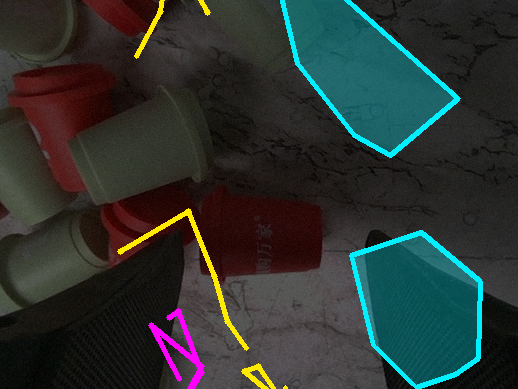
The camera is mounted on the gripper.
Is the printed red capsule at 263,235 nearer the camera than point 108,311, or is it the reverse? The nearer one is point 108,311.
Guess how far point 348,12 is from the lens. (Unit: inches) I'd say 5.8 in.
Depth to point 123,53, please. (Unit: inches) That's 6.7 in.
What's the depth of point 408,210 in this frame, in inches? Maybe 6.4 in.
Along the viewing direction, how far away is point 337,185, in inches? Around 6.5 in.
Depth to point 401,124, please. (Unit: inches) 6.1 in.
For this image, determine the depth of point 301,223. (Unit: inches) Roughly 5.9 in.
